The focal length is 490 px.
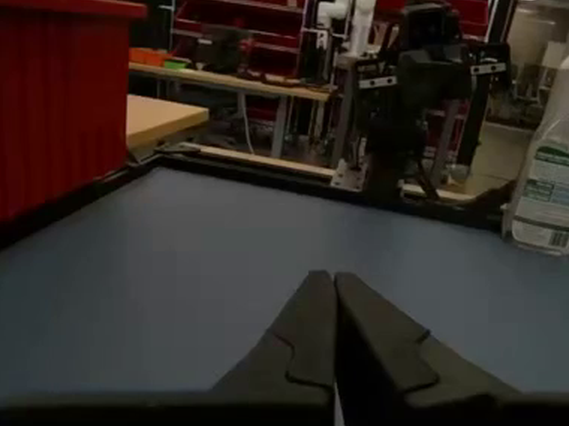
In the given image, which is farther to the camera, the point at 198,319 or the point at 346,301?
the point at 198,319

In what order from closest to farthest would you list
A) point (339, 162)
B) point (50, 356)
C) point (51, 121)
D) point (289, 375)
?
point (289, 375) → point (50, 356) → point (51, 121) → point (339, 162)

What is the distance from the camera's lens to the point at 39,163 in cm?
50.3

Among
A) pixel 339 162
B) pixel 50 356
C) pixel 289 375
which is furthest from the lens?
pixel 339 162

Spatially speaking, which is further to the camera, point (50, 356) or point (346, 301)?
point (50, 356)

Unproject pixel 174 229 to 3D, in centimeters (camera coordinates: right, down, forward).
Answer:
(-13.4, 2.0, 59.6)

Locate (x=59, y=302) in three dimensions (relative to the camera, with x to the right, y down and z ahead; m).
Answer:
(-0.193, 0.077, 0.419)

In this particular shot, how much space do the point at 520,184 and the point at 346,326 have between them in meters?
0.68

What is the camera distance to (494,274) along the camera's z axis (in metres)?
0.60

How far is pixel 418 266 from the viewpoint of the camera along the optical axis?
1.926ft

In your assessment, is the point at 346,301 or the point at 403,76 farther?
the point at 403,76

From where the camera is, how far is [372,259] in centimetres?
59.2

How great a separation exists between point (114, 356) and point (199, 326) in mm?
75

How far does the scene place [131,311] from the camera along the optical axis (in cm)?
42.2

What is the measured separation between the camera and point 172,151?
85.5 centimetres

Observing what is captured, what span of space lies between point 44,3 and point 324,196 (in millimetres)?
477

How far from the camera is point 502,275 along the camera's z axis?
23.47 inches

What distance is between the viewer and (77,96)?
1.756ft

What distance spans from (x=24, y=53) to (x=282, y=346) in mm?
462

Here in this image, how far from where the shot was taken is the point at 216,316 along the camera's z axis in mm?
433

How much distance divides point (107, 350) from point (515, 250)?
56.9 cm

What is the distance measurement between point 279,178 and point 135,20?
32.2 cm

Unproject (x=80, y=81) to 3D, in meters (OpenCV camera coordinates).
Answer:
(-0.223, -0.144, 0.535)
